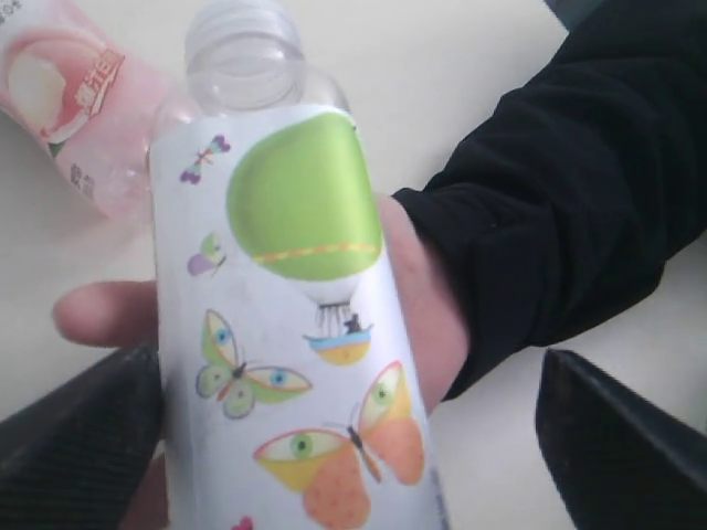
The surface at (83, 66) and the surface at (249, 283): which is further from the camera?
The surface at (83, 66) is further.
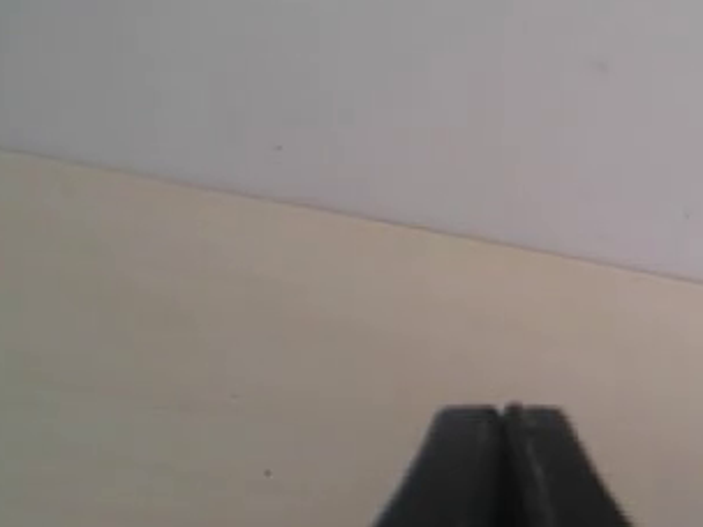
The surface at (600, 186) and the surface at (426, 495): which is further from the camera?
The surface at (600, 186) is further.
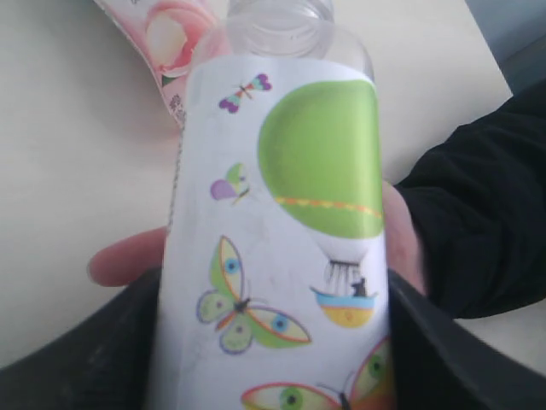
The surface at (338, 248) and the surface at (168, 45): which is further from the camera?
The surface at (168, 45) is further.
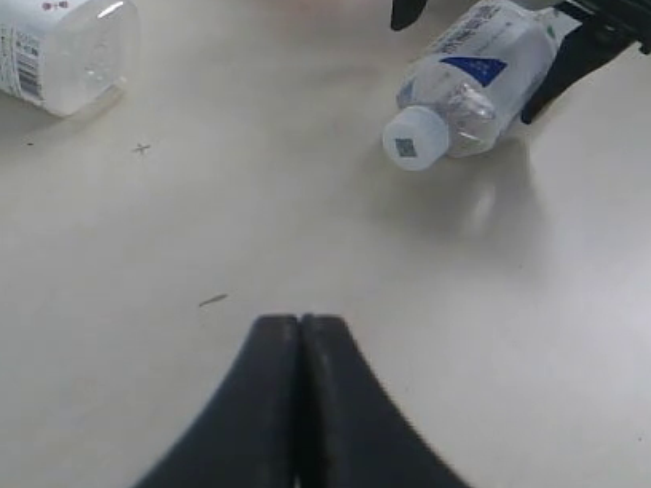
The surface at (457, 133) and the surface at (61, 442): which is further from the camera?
The surface at (457, 133) is further.
